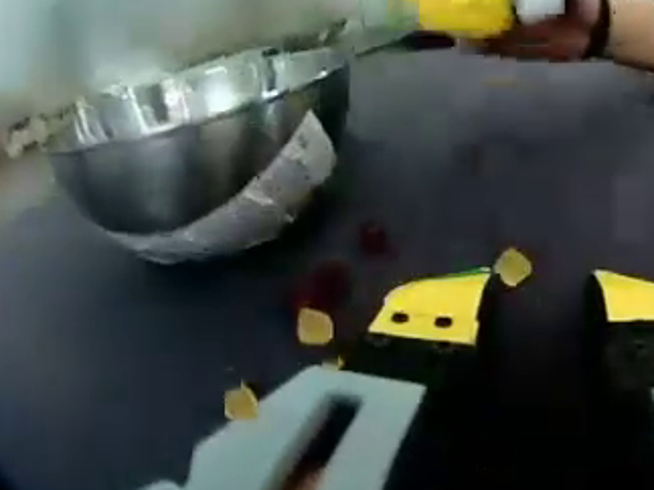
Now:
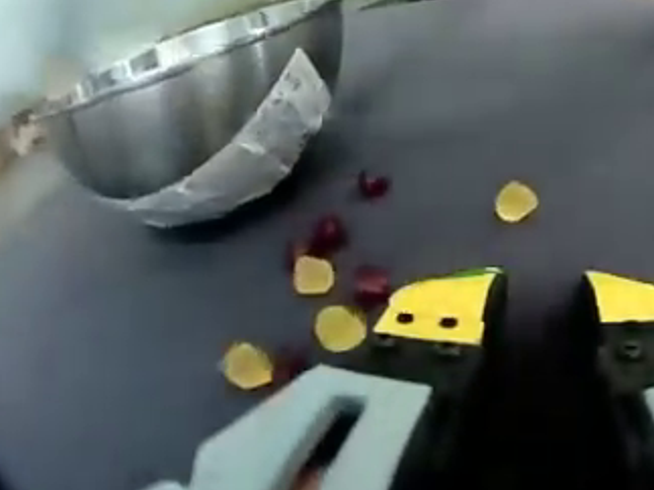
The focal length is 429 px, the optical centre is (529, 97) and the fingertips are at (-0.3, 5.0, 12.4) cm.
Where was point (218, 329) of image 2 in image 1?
[218, 366]
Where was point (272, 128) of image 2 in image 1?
[281, 184]
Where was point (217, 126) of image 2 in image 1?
[227, 178]
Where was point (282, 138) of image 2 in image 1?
[290, 192]
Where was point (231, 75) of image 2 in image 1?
[244, 133]
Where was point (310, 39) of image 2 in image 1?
[320, 100]
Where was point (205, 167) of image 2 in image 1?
[213, 215]
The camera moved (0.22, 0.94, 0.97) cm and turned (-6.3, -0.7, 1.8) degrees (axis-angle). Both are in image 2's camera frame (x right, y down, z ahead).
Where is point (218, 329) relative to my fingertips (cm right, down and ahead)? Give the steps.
Same point in image 1: (218, 366)
Lens distortion: too large to triangulate
Depth by eye ≈ 11.5 cm
Right of the camera ≈ -12.1 cm
Down from the camera ≈ 9.0 cm
From the fingertips = (right, down, depth) - fingertips = (-12.1, 9.0, 11.5) - (-0.3, 5.0, 12.4) = (-11.8, 4.0, -0.9) cm
Between the fingers? no
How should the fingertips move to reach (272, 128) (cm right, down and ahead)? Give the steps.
Same point in image 1: (281, 184)
Lens distortion: noticeable, but triangulation still works here
Corrected for the turn = (281, 184) rotated by (6.3, 0.7, -1.8) degrees = (294, 143)
Parallax in x = 294 - 272 = 22 px
Pixels from centre = 294 - 529 = -235 px
Depth = (focal length * move right - pixels from centre * move ahead) / parallax = (429 * 0.22 - (-235) * 0.97) / 22 = (94.38 - (-227.95)) / 22 = 322.33 / 22 = 14.7 cm
Right of the camera ≈ -10.2 cm
Down from the camera ≈ 1.2 cm
From the fingertips = (right, down, depth) - fingertips = (-10.2, 1.2, 14.7) - (-0.3, 5.0, 12.4) = (-9.9, -3.8, 2.3) cm
Between the fingers? no
